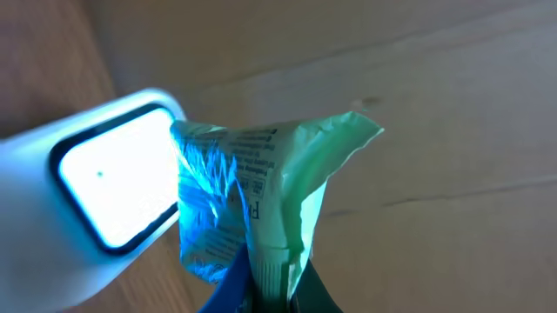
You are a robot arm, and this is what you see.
which farther the white scanner at [96, 188] or the crumpled green-and-white packet at [260, 191]	the white scanner
distance the white scanner at [96, 188] to the crumpled green-and-white packet at [260, 191]	12 centimeters
pixel [411, 174] distance from lens	25 centimeters
est. distance pixel [410, 55] to pixel [411, 174]	10 centimeters
sensor-to-pixel [463, 156] distance	23 centimeters
depth to pixel [409, 220]	26 centimeters
pixel [46, 15] distance to camera	21 centimeters
distance from camera to pixel [276, 69]	25 centimeters
